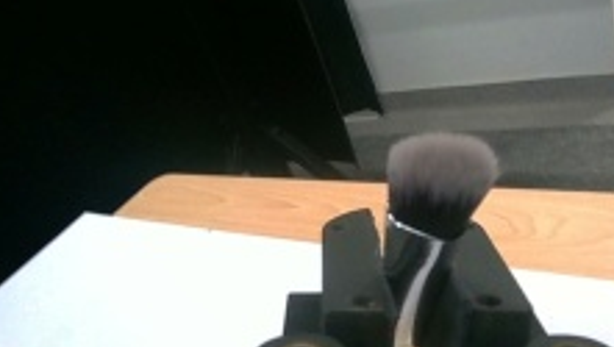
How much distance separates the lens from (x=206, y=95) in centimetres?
157.5

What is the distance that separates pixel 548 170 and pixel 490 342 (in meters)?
1.474

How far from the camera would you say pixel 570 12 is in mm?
1517

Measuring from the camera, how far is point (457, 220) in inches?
3.15

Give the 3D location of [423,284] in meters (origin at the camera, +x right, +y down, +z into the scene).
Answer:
(0.017, 0.016, 0.085)

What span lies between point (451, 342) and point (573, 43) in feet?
5.449

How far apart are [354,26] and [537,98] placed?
0.584 m

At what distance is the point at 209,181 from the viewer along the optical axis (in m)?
0.636

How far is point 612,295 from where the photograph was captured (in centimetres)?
29.4

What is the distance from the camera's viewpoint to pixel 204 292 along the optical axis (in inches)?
17.24

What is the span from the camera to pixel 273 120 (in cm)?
156.9

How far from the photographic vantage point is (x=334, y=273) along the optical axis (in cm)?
8.6

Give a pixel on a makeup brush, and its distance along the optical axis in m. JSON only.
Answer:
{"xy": [440, 190], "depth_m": 0.079}

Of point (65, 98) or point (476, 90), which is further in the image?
point (476, 90)

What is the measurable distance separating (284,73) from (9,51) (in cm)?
57.3

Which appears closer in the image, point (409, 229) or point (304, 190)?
point (409, 229)

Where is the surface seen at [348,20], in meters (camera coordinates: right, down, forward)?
(0.127, -0.449, 1.845)

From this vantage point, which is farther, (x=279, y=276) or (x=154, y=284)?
(x=154, y=284)
